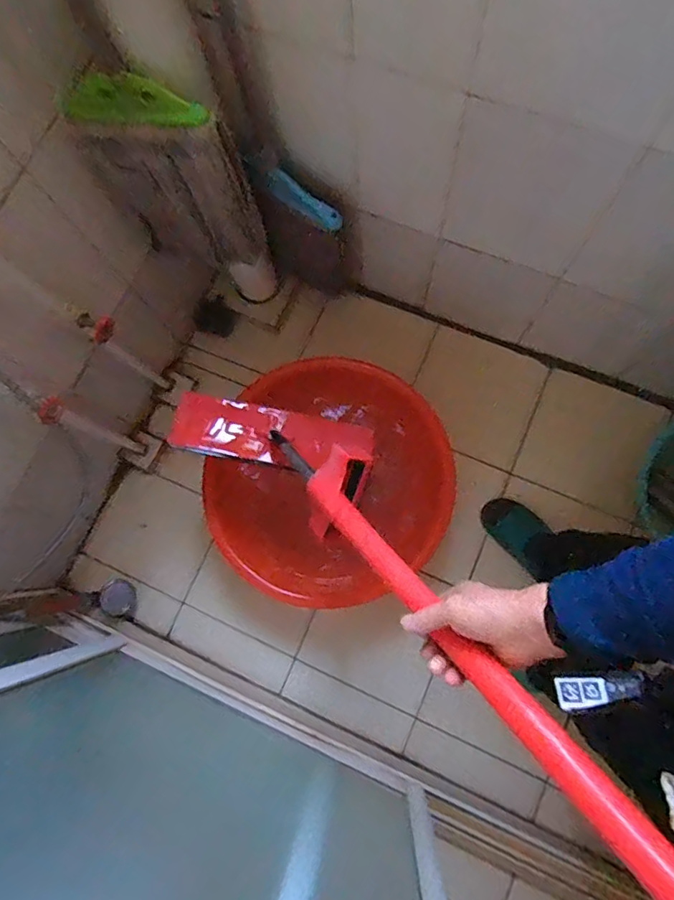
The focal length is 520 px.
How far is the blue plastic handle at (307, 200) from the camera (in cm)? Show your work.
Endpoints: (266, 174), (341, 229)
Real size ≈ 17.0 cm
Size in pixels = √((341 − 266)² + (229 − 174)²) = 93 px
Distance = focal length × real size / size in pixels = 520 × 17.0 / 93 = 95.1 cm
